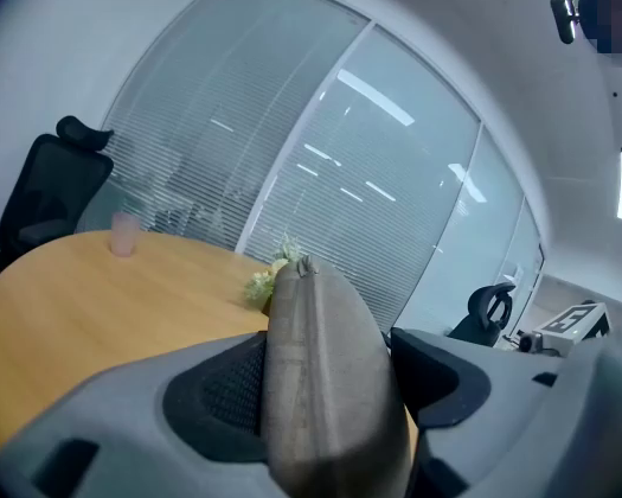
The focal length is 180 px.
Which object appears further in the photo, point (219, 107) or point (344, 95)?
point (344, 95)

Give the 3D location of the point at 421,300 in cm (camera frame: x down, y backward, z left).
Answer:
(36.3, -108.5, -75.4)

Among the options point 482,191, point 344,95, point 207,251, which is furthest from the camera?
point 482,191

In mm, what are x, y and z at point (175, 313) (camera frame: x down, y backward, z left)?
(133, -313, 278)

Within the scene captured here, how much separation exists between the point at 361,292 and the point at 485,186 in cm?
128.3

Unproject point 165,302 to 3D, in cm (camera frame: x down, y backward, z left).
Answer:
(11.5, -31.9, 31.0)

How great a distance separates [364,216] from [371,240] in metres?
0.138

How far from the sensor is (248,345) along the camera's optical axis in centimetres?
7.7

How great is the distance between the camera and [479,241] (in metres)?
1.080

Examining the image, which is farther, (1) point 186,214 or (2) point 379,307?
(2) point 379,307

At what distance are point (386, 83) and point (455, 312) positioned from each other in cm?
174.0

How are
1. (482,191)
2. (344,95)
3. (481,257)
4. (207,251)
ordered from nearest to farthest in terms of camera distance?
1. (207,251)
2. (344,95)
3. (482,191)
4. (481,257)

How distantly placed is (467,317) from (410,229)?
1.844 feet

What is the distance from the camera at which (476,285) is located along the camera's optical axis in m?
1.176

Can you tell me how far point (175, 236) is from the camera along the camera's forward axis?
619 millimetres

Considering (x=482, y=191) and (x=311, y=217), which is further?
(x=482, y=191)

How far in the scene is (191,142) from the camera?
0.687 meters

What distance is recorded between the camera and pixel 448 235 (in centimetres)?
100.8

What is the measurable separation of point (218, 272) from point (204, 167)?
519mm

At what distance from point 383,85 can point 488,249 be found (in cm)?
150.6

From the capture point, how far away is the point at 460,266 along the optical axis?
1.087 m

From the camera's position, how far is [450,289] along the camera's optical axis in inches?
44.05

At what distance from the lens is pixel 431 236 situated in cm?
99.5
